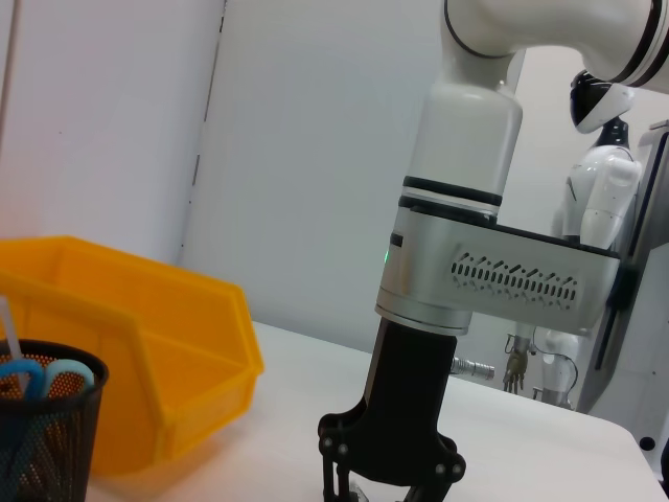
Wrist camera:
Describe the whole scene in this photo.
A white and silver robot arm with a black gripper reaches down over a white table. On the left are a yellow-orange plastic bin and a black mesh cup holding a few items, including something with blue handles. Pale wall panels stand behind the table, and more robotic equipment, including a humanoid-looking white robot, is visible on the right.
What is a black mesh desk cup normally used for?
Holding pens and other stationery
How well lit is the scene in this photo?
The scene is brightly and fairly evenly lit.
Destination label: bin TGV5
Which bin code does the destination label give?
TGV5
From where this photo was taken, how far away is point (352,476)?
about 501 mm
what depth is the pen holder at (43,429) at
about 304 mm
